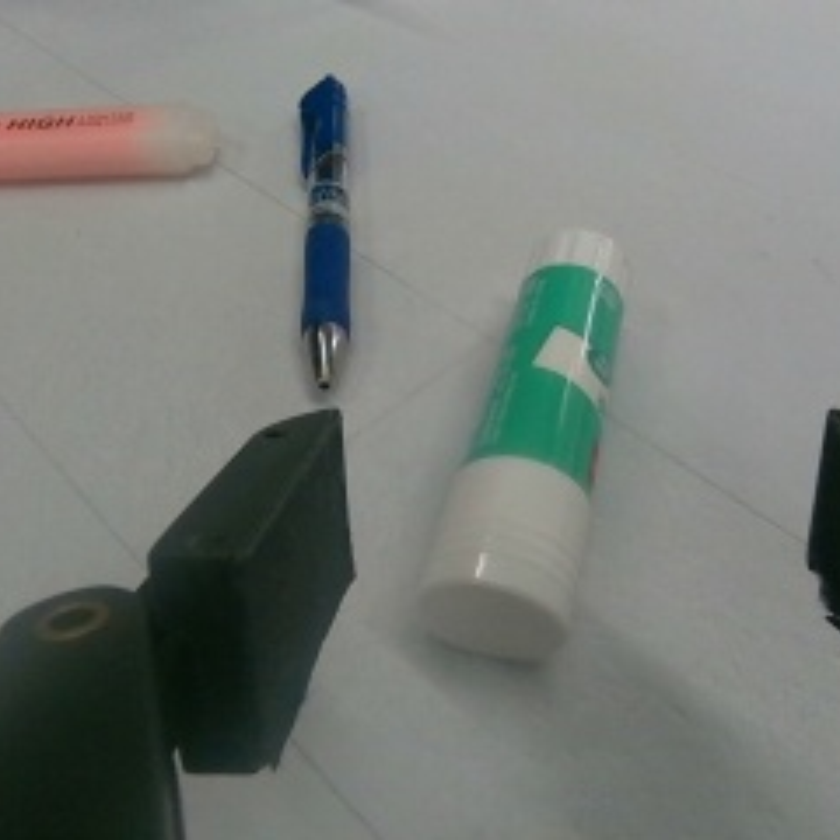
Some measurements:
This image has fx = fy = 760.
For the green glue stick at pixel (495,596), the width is 2.3cm.
